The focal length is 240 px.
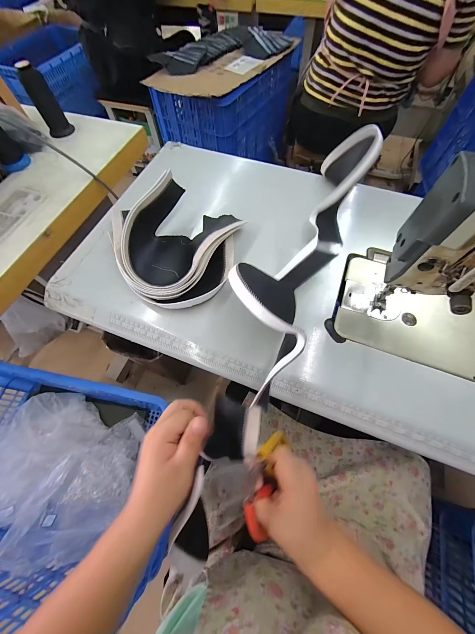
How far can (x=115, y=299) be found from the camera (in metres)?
0.433

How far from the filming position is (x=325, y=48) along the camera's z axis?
2.651 feet

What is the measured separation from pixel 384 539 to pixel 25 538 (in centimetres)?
75.2

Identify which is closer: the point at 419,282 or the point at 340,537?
the point at 340,537

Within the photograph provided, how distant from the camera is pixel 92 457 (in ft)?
2.216

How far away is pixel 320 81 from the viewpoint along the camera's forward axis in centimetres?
87.6

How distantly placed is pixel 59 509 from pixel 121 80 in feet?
6.027

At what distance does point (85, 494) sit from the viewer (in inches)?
25.18

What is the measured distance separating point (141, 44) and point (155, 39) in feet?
0.352

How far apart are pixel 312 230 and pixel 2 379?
0.918 metres

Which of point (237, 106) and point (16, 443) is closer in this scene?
point (16, 443)

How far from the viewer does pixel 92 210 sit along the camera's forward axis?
1.801ft

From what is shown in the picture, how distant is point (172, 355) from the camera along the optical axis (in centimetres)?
41.2

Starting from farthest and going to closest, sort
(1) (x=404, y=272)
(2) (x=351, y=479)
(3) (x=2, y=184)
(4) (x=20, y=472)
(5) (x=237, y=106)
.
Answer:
(5) (x=237, y=106)
(4) (x=20, y=472)
(3) (x=2, y=184)
(2) (x=351, y=479)
(1) (x=404, y=272)

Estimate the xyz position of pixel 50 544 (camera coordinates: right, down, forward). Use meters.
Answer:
(-0.440, 0.535, 0.567)

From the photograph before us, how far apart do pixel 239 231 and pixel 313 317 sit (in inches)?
9.09

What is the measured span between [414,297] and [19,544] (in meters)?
0.966

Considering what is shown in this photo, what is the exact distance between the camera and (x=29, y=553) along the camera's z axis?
1.767ft

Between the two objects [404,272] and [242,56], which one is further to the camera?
[242,56]

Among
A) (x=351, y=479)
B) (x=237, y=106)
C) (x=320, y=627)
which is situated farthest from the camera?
(x=237, y=106)

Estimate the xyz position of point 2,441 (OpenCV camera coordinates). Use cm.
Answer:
(-65.6, 34.7, 67.5)

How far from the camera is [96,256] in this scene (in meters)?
0.468

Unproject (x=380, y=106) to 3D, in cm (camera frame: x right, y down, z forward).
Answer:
(51.4, -75.2, 86.4)
